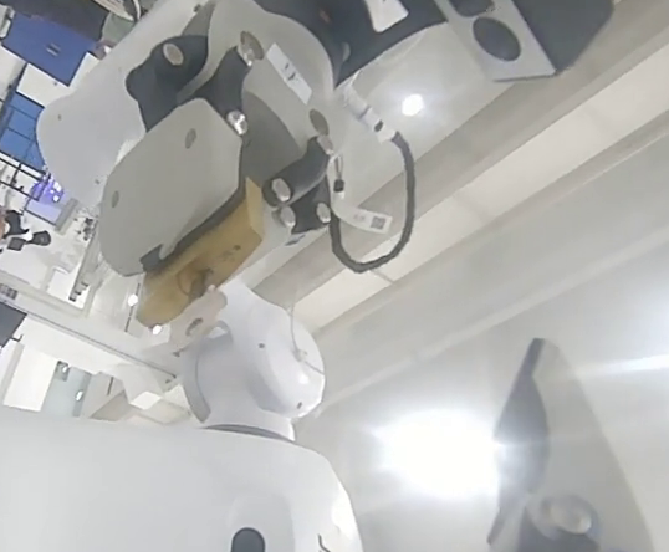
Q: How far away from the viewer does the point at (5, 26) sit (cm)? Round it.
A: 400 cm from the camera.
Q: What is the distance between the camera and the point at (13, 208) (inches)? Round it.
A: 208 in from the camera.
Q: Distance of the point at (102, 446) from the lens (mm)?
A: I'd estimate 398 mm.
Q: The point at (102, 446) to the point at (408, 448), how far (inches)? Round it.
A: Somewhere around 203 in.
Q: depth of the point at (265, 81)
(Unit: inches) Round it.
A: It's 8 in away.
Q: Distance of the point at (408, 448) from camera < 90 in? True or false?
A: False
